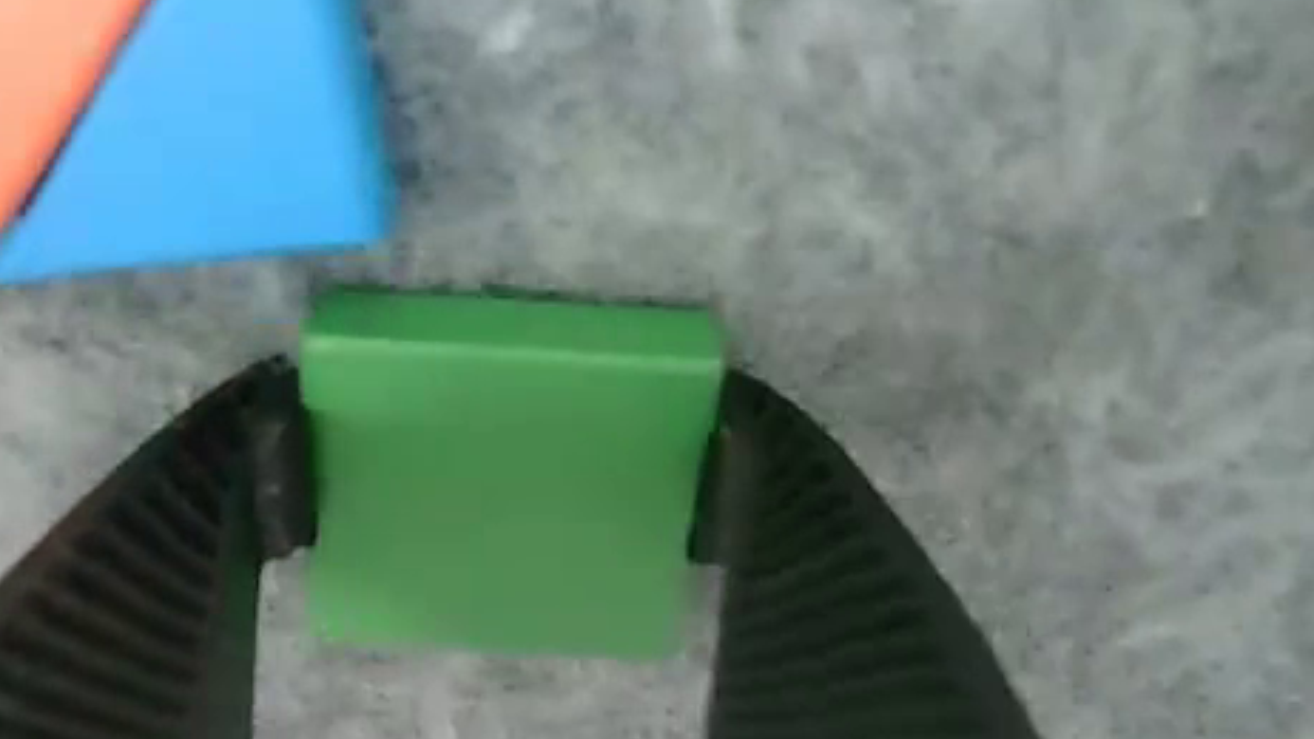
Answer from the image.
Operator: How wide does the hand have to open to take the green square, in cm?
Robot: 3.3
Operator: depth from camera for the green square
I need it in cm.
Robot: 11.1
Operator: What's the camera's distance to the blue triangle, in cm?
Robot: 9.7
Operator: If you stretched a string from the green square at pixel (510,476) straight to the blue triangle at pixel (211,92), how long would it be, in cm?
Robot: 4.2
